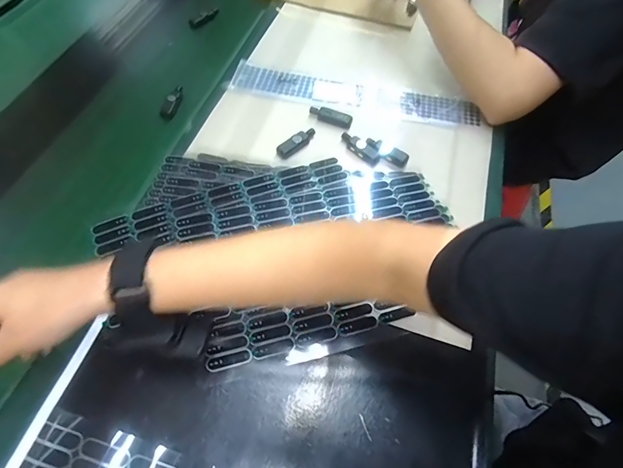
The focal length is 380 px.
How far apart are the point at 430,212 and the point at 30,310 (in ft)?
1.239

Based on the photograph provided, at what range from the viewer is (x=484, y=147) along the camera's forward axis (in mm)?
497

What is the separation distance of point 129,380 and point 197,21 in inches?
22.30

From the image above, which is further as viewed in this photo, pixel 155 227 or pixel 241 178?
pixel 241 178

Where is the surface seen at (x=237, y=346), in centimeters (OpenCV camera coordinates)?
(-6.9, 10.5, 35.0)

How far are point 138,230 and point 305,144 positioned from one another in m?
0.223

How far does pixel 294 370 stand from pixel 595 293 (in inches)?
9.71

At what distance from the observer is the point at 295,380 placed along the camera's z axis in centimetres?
34.2

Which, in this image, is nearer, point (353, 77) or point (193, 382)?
point (193, 382)

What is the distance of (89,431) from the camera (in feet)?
1.004

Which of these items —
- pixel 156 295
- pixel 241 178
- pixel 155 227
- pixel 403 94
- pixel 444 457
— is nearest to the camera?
pixel 156 295

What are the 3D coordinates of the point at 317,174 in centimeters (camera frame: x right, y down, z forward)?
(0.7, -7.2, 45.3)

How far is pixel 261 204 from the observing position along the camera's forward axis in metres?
0.423

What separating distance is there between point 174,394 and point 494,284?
0.896ft

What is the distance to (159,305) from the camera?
0.837 feet

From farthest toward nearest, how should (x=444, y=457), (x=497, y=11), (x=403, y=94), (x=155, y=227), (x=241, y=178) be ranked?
(x=497, y=11) > (x=403, y=94) > (x=241, y=178) > (x=155, y=227) > (x=444, y=457)

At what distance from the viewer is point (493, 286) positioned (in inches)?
8.11

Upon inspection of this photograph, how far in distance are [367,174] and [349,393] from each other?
0.250m

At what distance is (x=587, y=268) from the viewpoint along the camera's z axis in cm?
18.1

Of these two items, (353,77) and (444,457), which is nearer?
(444,457)

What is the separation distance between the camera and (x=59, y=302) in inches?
9.68

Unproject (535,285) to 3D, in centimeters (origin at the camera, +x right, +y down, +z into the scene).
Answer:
(11.5, 2.6, 19.4)

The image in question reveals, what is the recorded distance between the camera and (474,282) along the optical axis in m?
0.213
